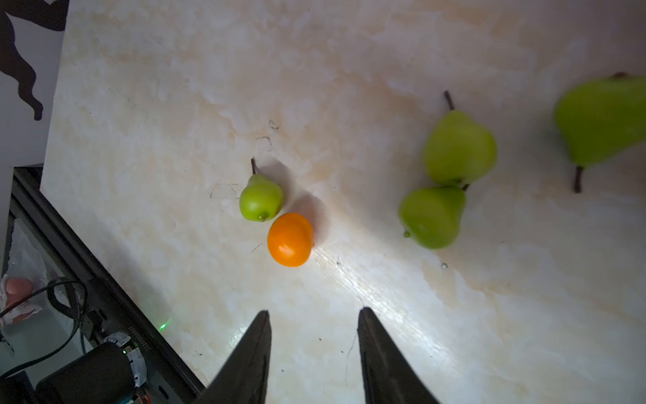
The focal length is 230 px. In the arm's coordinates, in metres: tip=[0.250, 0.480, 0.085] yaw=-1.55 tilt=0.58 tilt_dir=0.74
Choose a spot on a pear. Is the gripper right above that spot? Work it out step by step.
Pear: pixel (261, 198)
Where the gripper would land: (351, 266)
Gap right in the image ≈ -0.053 m
Gap up in the image ≈ 0.045 m
Image right, in the arm's axes = (cos(yaw), sin(yaw)) = (cos(-1.55), sin(-1.55)) = (0.021, -1.000)
Image up, in the arm's axes = (-sin(yaw), cos(yaw)) = (1.000, 0.021)
Move = gap right × image right + gap up × image up = -0.053 × (0.021, -1.000) + 0.045 × (1.000, 0.021) = (0.044, 0.054) m
Goal = tip + move = (0.250, 0.480) + (0.044, 0.054) = (0.294, 0.534) m
Distance to move = √(0.044² + 0.054²) = 0.070 m
Lined up (within 0.02 m)? 0.070 ≥ 0.02, so no
